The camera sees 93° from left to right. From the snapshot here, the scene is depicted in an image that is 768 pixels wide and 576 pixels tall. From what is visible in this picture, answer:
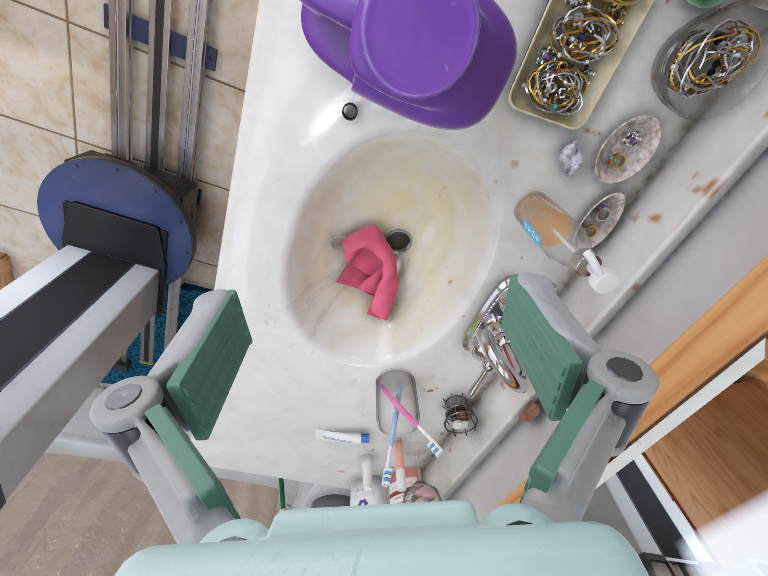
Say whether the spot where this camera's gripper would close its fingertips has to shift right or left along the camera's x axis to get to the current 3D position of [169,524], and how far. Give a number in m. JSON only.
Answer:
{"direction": "left", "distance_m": 0.039}

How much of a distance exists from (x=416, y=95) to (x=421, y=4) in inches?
1.43

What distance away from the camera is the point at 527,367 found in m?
0.118

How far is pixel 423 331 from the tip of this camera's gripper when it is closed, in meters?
0.565

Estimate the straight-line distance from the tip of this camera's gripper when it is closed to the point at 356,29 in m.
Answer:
0.175

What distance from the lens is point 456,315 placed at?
2.109ft

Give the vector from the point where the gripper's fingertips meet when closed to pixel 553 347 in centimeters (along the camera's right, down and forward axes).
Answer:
(5.0, 0.9, -3.6)

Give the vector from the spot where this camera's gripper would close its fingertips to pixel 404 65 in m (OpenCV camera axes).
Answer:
(0.013, -0.115, 0.041)

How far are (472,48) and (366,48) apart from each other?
0.166 ft

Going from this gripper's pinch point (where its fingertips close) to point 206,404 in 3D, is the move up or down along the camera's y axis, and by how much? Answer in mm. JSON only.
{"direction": "down", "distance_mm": 26}

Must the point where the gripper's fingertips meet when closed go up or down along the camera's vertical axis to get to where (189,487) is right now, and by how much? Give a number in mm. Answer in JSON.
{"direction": "down", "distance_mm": 31}

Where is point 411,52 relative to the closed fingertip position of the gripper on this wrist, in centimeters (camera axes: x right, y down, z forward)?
(1.6, -12.0, 3.8)

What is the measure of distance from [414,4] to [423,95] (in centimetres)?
3.7

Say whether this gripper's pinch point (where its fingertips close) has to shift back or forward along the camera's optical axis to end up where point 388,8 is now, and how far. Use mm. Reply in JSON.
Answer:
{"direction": "forward", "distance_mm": 29}

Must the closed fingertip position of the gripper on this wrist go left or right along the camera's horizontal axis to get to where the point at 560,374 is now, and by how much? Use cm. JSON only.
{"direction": "right", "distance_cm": 5.1}

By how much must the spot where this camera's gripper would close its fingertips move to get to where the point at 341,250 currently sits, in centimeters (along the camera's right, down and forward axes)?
(-7.5, -7.7, 54.0)

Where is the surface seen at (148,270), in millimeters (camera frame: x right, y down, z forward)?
(-750, -56, 1161)

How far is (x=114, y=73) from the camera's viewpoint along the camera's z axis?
1.062 m

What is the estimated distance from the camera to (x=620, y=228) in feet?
1.753

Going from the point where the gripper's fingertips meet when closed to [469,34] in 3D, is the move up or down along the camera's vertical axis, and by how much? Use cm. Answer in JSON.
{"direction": "up", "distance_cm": 12.6}
